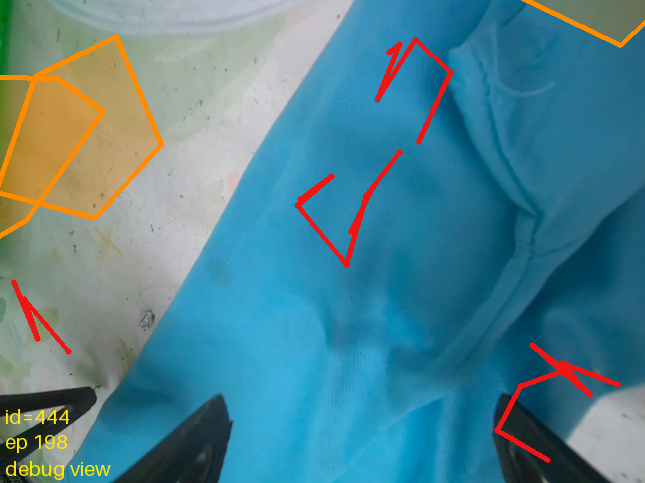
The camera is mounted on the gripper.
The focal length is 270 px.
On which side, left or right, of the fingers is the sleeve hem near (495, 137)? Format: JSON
{"estimate": "right"}
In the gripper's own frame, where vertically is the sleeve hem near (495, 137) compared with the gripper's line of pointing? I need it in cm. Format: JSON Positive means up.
{"up_cm": 7.9}
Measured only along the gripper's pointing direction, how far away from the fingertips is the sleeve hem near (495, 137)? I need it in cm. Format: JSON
{"estimate_cm": 4.4}
